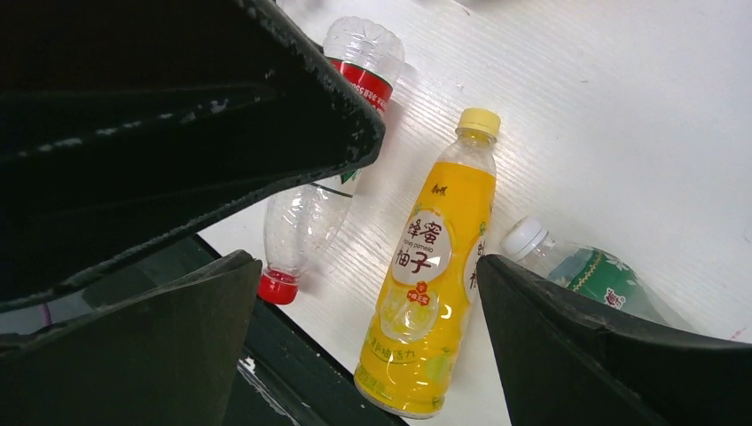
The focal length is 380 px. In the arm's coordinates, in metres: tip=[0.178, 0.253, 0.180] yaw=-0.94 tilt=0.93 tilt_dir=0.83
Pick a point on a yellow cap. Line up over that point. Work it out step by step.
Yellow cap: at (479, 119)
Spot straight below the gripper: (412, 242)
Offset right in the picture ≈ 0.045 m
Offset up in the picture ≈ 0.090 m
Picture right, in the arm's axes = (cos(yaw), sin(yaw)) = (cos(-0.94), sin(-0.94)) = (0.590, -0.808)
Picture up, in the arm's axes = (-sin(yaw), cos(yaw)) = (0.808, 0.590)
Move = offset right * picture right + offset up * picture up = 0.045 * (0.590, -0.808) + 0.090 * (0.808, 0.590) = (0.099, 0.017) m
Target = tip + move = (0.178, 0.253) + (0.099, 0.017) = (0.277, 0.270) m
Distance to move = sqrt(0.099^2 + 0.017^2) = 0.100 m
Already lined up (within 0.02 m)? 0.100 >= 0.02, so no
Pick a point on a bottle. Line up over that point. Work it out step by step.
Bottle: at (429, 288)
Spot straight below the gripper: (412, 242)
Offset right in the picture ≈ 0.013 m
Offset up in the picture ≈ -0.029 m
Picture right, in the arm's axes = (cos(yaw), sin(yaw)) = (cos(-0.94), sin(-0.94)) = (0.590, -0.808)
Picture up, in the arm's axes = (-sin(yaw), cos(yaw)) = (0.808, 0.590)
Move = offset right * picture right + offset up * picture up = 0.013 * (0.590, -0.808) + (-0.029) * (0.808, 0.590) = (-0.016, -0.028) m
Target = tip + move = (0.178, 0.253) + (-0.016, -0.028) = (0.162, 0.225) m
Distance to move = sqrt((-0.016)^2 + (-0.028)^2) = 0.032 m
Already lined up (within 0.02 m)? 0.032 >= 0.02, so no
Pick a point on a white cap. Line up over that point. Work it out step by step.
White cap: at (528, 232)
Spot straight below the gripper: (412, 242)
Offset right in the picture ≈ 0.077 m
Offset up in the picture ≈ 0.008 m
Picture right, in the arm's axes = (cos(yaw), sin(yaw)) = (cos(-0.94), sin(-0.94)) = (0.590, -0.808)
Picture up, in the arm's axes = (-sin(yaw), cos(yaw)) = (0.808, 0.590)
Move = offset right * picture right + offset up * picture up = 0.077 * (0.590, -0.808) + 0.008 * (0.808, 0.590) = (0.052, -0.057) m
Target = tip + move = (0.178, 0.253) + (0.052, -0.057) = (0.230, 0.196) m
Distance to move = sqrt(0.052^2 + (-0.057)^2) = 0.077 m
Already lined up (within 0.02 m)? 0.077 >= 0.02, so no
